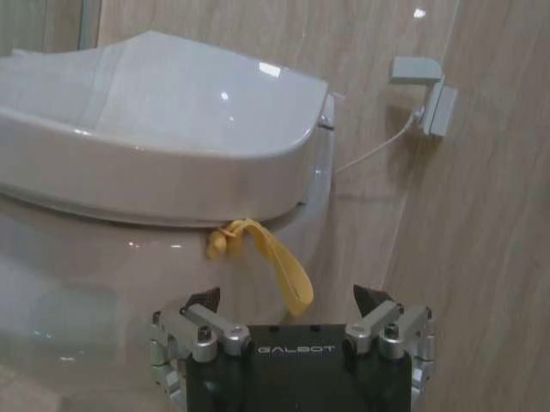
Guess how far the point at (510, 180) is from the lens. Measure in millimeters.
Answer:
The z-distance from the camera to the point at (510, 180) is 372 mm.
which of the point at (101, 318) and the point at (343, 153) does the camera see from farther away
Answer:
Comparing how far the point at (101, 318) and the point at (343, 153) are from the camera, the farther is the point at (343, 153).
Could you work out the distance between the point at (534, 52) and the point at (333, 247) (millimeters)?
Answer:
The distance from the point at (534, 52) to the point at (333, 247) is 513 mm.
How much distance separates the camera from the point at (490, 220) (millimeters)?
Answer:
As far as I can tell, the point at (490, 220) is 389 mm from the camera.
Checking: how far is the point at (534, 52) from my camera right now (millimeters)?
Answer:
The distance between the lens and the point at (534, 52) is 397 mm.
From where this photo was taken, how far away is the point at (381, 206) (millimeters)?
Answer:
From the viewpoint of this photo, the point at (381, 206) is 762 mm away.
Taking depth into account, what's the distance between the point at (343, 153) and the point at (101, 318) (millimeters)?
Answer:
The point at (343, 153) and the point at (101, 318) sit about 710 mm from each other.
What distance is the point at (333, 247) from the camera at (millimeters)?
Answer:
In camera coordinates, the point at (333, 247) has a depth of 794 mm.
